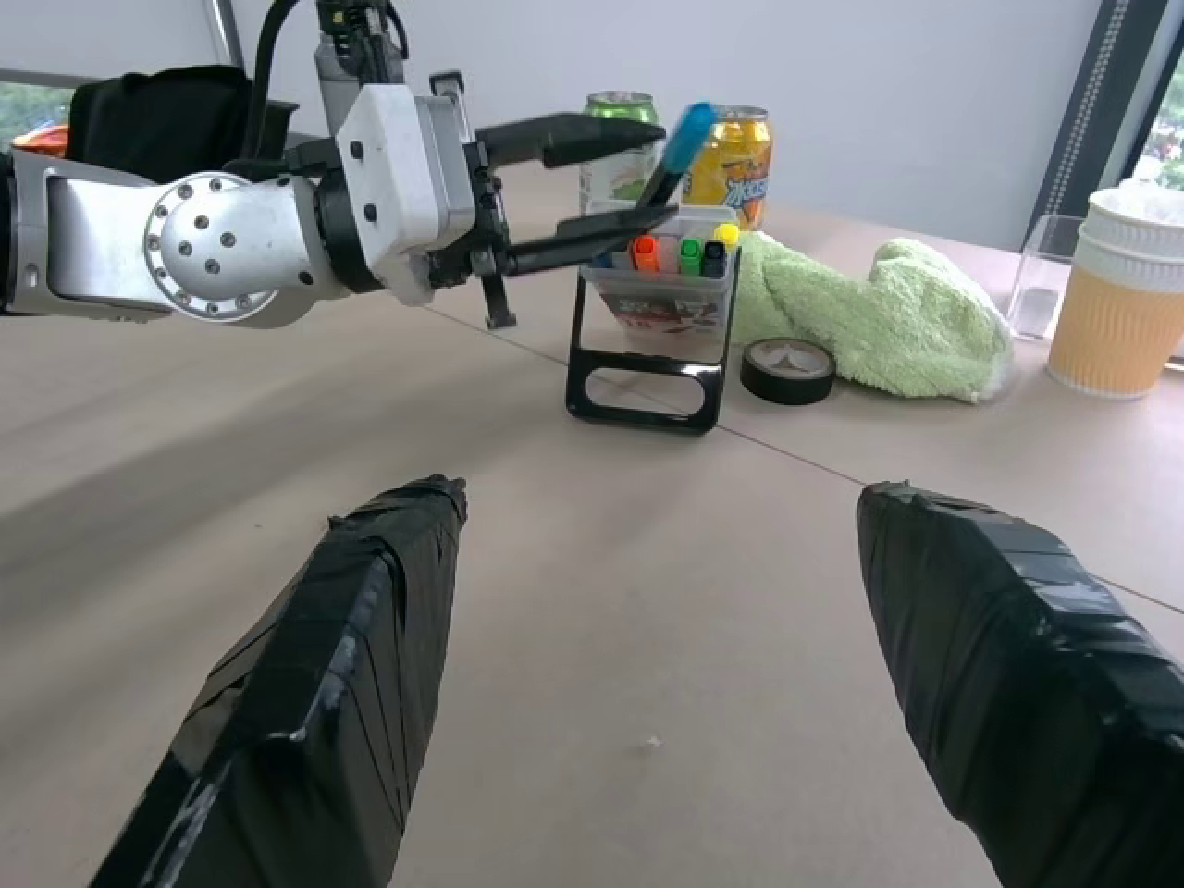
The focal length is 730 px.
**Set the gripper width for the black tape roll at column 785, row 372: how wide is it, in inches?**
1.9 inches

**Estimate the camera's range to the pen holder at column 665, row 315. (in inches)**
14.7 inches

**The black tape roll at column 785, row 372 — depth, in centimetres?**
36.9 centimetres

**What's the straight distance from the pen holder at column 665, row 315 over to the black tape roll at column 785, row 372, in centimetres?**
6.8 centimetres

